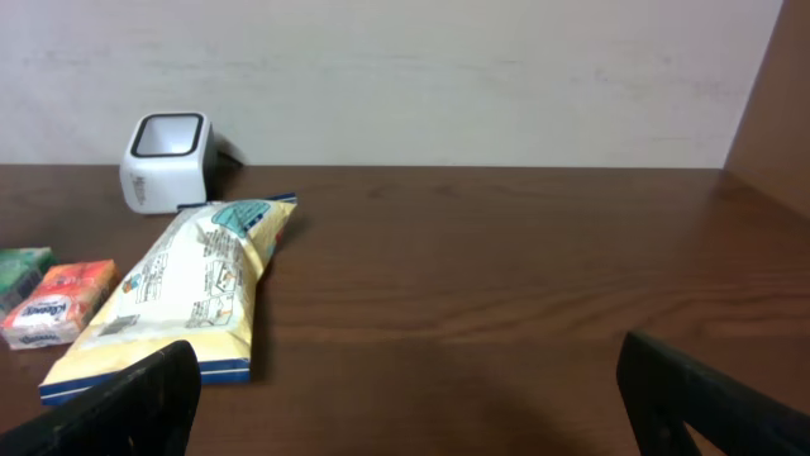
**Question:** Compute the depth of the white printed packet seen at 184,297 in camera coordinates. Use cm. A rough figure will do. Leave out the unit.
**Answer:** 30

**Question:** How far must the arm move sideways so the gripper is aligned with the white printed packet seen at 184,297 (cm)? A rough figure will do. Leave out the unit. Positive means right.
**Answer:** -16

**Question:** Operator question: is the green packet seen at 27,264 to the gripper's left in this view?
**Answer:** Yep.

